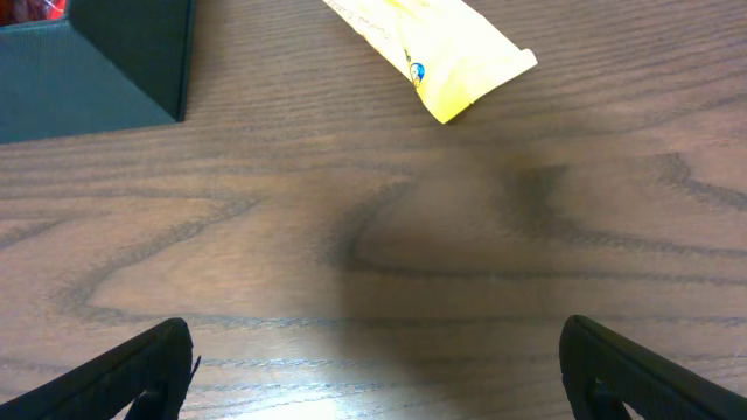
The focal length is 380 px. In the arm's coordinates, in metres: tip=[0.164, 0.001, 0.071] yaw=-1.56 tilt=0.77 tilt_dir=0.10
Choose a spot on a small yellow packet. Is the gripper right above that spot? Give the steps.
Small yellow packet: pixel (449, 51)
Going straight down, the gripper lands at: (386, 344)
Offset right in the picture ≈ 0.035 m
Offset up in the picture ≈ 0.137 m
Picture right, in the arm's axes = (cos(yaw), sin(yaw)) = (cos(-1.56), sin(-1.56)) = (0.011, -1.000)
Picture up, in the arm's axes = (-sin(yaw), cos(yaw)) = (1.000, 0.011)
Move = offset right × picture right + offset up × picture up = 0.035 × (0.011, -1.000) + 0.137 × (1.000, 0.011) = (0.137, -0.033) m
New position = tip + move = (0.164, 0.001) + (0.137, -0.033) = (0.301, -0.032) m
Distance to move = √(0.137² + (-0.033)²) = 0.141 m
Lined up (within 0.02 m)? 0.141 ≥ 0.02, so no
